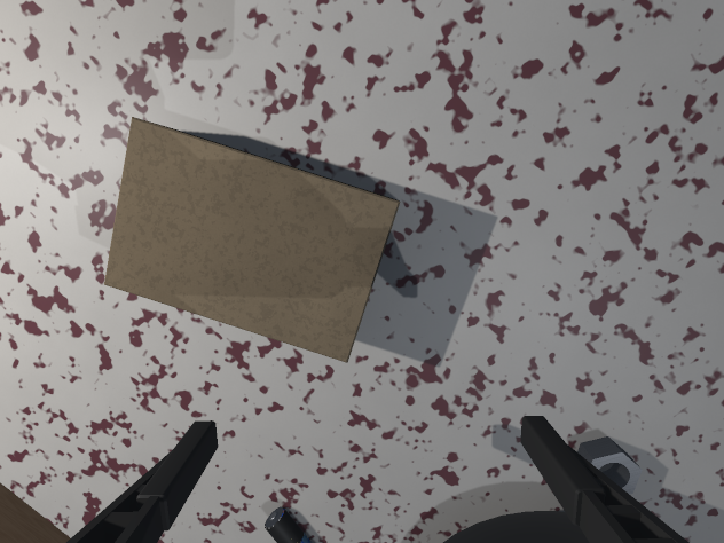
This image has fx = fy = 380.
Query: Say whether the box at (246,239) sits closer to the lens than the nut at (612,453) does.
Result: yes
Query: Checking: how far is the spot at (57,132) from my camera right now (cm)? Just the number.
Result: 19.8
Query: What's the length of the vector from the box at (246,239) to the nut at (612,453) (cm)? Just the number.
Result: 21.2
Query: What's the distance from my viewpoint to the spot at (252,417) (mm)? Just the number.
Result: 224
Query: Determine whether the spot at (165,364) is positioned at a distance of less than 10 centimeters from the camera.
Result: no
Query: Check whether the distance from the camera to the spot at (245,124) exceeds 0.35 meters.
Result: no
